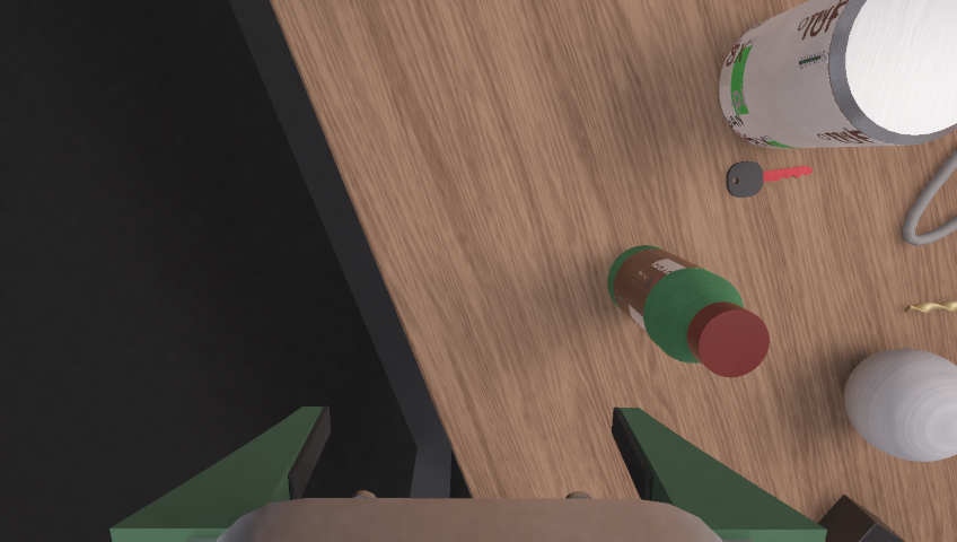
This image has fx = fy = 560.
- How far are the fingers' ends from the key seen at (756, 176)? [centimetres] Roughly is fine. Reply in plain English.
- The gap between the jaw tips and the key seen at (756, 176) is about 28 centimetres.
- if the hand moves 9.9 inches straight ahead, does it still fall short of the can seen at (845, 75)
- no
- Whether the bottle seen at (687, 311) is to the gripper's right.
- yes
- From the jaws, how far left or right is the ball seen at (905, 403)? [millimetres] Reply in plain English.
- Laterally, the ball seen at (905, 403) lies away from the gripper tips by 244 millimetres right.
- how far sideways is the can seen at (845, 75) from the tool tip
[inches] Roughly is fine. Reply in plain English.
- The left/right gap between the gripper fingers and the can seen at (845, 75) measures 6 inches right.
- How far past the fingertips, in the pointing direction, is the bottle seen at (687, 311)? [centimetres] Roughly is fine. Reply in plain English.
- Measured along the approach axis, the fingertips are short of the bottle seen at (687, 311) by 11 centimetres.
